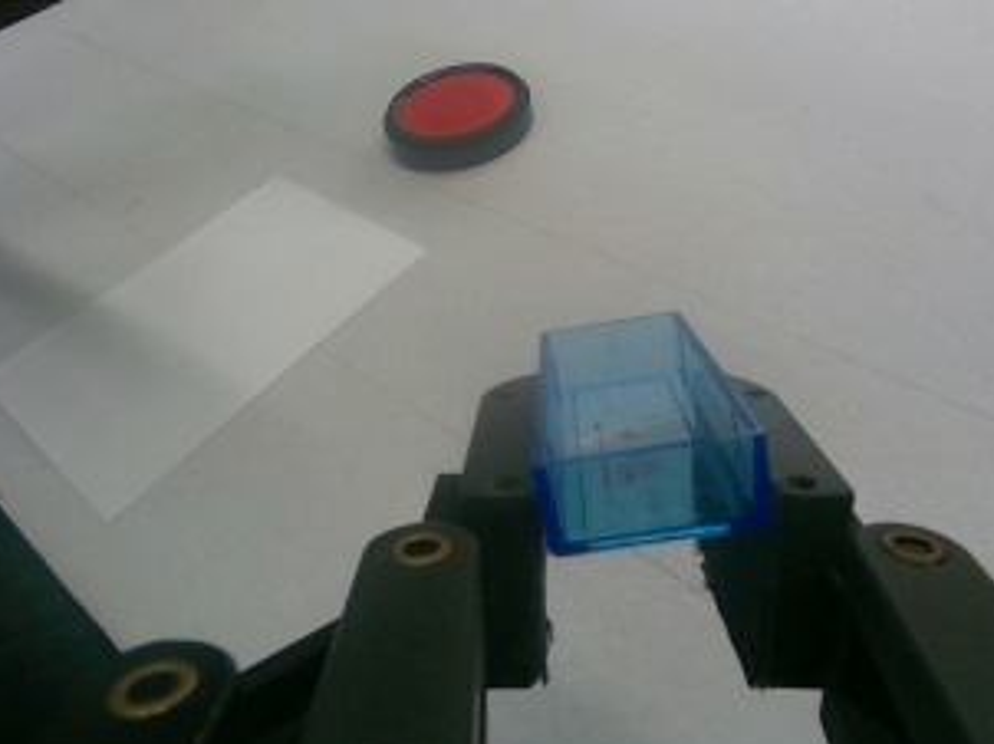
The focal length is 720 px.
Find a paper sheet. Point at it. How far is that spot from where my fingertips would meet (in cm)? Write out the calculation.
Where the fingertips would meet: at (614, 435), depth ≈ 11.2 cm
Paper sheet: at (199, 337), depth ≈ 27.5 cm
Forward = object depth − fingertip depth = 27.5 − 11.2 = 16.3 cm
Right of the fingertips ≈ -14.8 cm
Down from the fingertips ≈ -2.8 cm
Distance = √(forward² + right² + down²) = √(16.3² + (-14.8)² + (-2.8)²) = 22.2 cm
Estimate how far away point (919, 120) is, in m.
0.293
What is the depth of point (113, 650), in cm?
20.3
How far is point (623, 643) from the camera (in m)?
0.183
